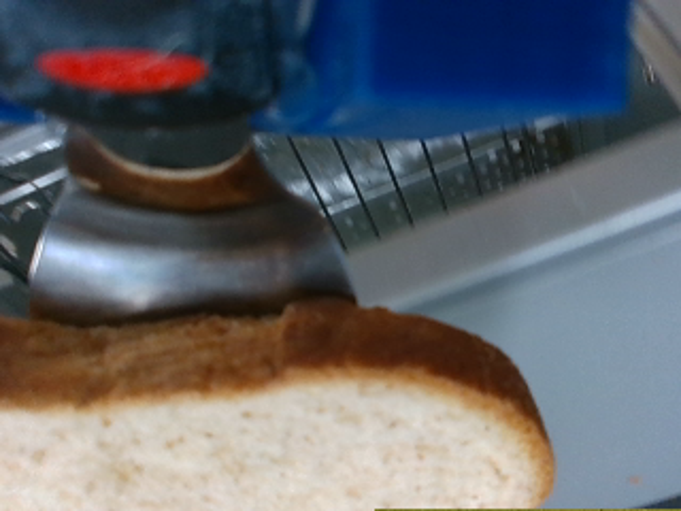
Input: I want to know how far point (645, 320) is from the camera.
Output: 0.217 metres
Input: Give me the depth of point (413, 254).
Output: 0.195 metres
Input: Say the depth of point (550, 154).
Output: 0.353 metres
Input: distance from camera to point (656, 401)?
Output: 0.250 metres
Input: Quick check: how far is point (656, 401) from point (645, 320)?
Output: 0.052 metres
